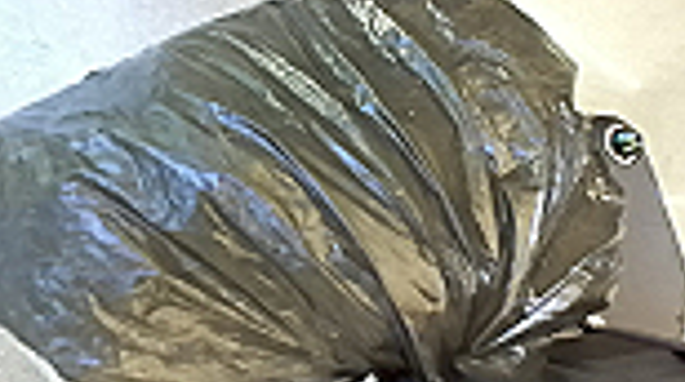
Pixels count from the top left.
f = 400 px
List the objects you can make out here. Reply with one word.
Bag

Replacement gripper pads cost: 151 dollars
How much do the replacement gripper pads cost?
They cost 151 dollars.

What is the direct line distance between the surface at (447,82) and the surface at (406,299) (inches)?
3.0 inches

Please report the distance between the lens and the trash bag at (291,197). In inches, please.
5.3 inches

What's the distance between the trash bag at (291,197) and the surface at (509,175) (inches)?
2.9 inches

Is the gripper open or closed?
I can't tell, because the gripper's jaws aren't clearly visible.

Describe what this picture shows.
A shiny, dark plastic bag with gathered folds fills most of the view, against a pale background.

